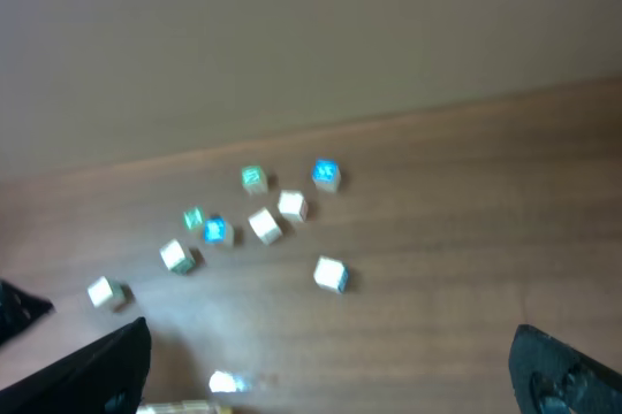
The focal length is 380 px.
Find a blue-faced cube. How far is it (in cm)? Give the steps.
Position in the image: (327, 177)
Endpoints: (324, 190), (328, 160)
Size in the image = √((328 − 324)² + (190 − 160)²) = 30 px
True size ≈ 4.6 cm
Distance from the camera = focal length × true size ÷ size in the image = 380 × 4.6 ÷ 30 = 58.3 cm
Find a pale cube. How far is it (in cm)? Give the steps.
Position in the image: (266, 229)
Endpoints: (256, 213), (273, 239)
Size in the image = √((273 − 256)² + (239 − 213)²) = 31 px
True size ≈ 4.6 cm
Distance from the camera = focal length × true size ÷ size in the image = 380 × 4.6 ÷ 31 = 56.4 cm
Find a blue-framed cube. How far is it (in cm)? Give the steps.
Position in the image: (217, 229)
Endpoints: (203, 229), (233, 232)
Size in the image = √((233 − 203)² + (232 − 229)²) = 30 px
True size ≈ 4.2 cm
Distance from the camera = focal length × true size ÷ size in the image = 380 × 4.2 ÷ 30 = 53.2 cm
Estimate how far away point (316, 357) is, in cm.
45.1
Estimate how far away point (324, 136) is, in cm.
61.6
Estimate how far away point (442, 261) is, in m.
0.474
